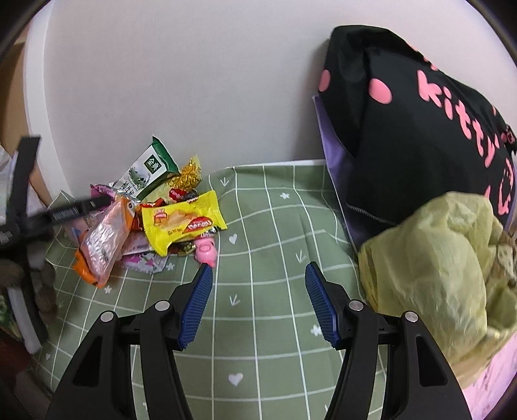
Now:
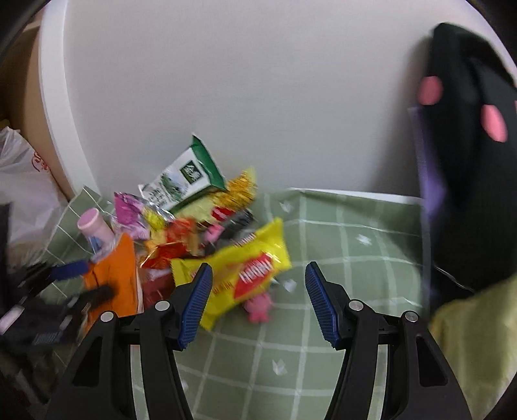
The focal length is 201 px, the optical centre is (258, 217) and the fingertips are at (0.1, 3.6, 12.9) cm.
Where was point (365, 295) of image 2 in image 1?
[292, 233]
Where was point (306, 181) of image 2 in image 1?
[239, 161]
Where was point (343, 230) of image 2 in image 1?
[270, 191]
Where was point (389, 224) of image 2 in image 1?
[305, 183]
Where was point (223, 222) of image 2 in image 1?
[177, 200]
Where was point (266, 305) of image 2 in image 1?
[215, 256]
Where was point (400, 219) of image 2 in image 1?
[311, 177]
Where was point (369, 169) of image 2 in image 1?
[286, 146]
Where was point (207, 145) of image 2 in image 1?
[163, 142]
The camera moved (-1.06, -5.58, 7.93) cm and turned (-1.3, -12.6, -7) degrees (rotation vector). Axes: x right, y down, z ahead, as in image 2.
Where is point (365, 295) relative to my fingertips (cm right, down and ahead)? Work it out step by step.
Same point in image 1: (292, 233)
Lens distortion: too large to triangulate
Depth by eye ~ 17.3 cm
Right of the camera ~ 11.1 cm
Down from the camera ~ 8.0 cm
Offset = (right, down, depth) - fingertips = (11.1, 8.0, 17.3) - (0.1, 3.6, 12.9) = (11.0, 4.4, 4.4) cm
Between the fingers? no
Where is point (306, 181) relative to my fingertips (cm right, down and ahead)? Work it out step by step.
Same point in image 1: (239, 161)
Lens distortion: small
With the camera's turn undone = (239, 161) rotated by (1.3, 12.6, 7) degrees = (291, 156)
Disparity in y = 156 - 181 = -25 px
Pixels from centre = 156 - 217 = -61 px
Depth = (focal length * move down - pixels from centre * move ahead) / disparity = (201 * (-5.58) - (-61) * 7.93) / (-25) = (-1121.58 - (-483.73)) / (-25) = -637.85 / (-25) = 25.5 cm
Right of the camera ~ 6.3 cm
Down from the camera ~ -4.7 cm
Offset = (right, down, depth) - fingertips = (6.3, -4.7, 25.5) - (0.1, 3.6, 12.9) = (6.2, -8.3, 12.6) cm
Between the fingers? no
